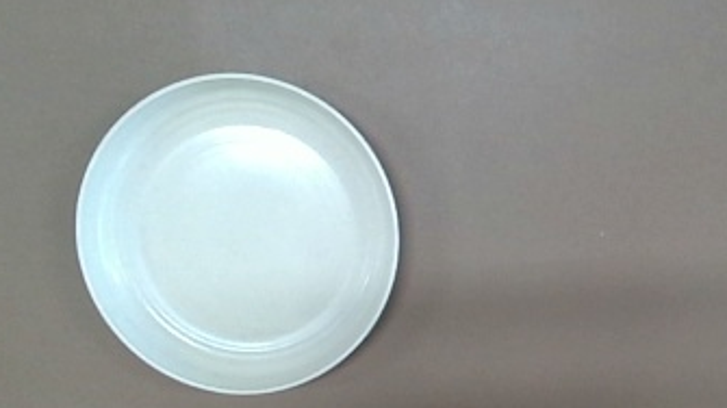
Is the beige plate near (235, 235) small enough across to fit a 10 centimetres opening? No.
